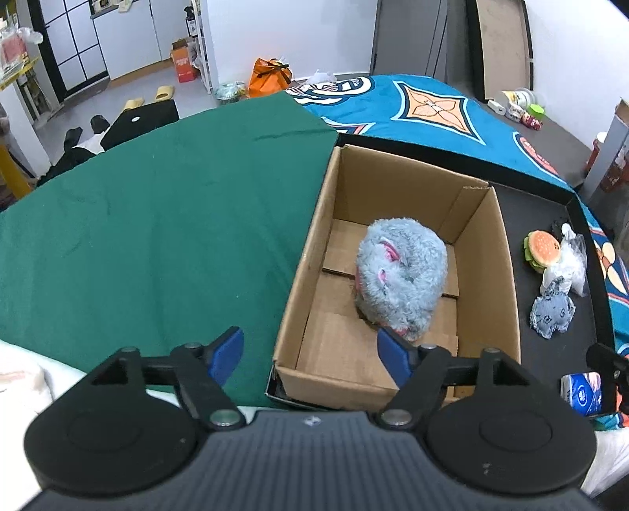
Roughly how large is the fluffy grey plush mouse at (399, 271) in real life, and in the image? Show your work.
Physical size ≈ 8.4 cm
Edges: (379, 324), (418, 222)
Apparent size = √((418 - 379)² + (324 - 222)²) = 109 px
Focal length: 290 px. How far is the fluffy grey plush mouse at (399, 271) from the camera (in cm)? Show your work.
Depth = focal length · physical size / apparent size = 290 · 8.4 / 109 = 22.3 cm
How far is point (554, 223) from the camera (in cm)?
30.2
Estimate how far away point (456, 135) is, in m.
0.43
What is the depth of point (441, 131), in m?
0.44
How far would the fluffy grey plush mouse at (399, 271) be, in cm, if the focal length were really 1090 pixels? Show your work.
Depth = focal length · physical size / apparent size = 1090 · 8.4 / 109 = 84.0 cm
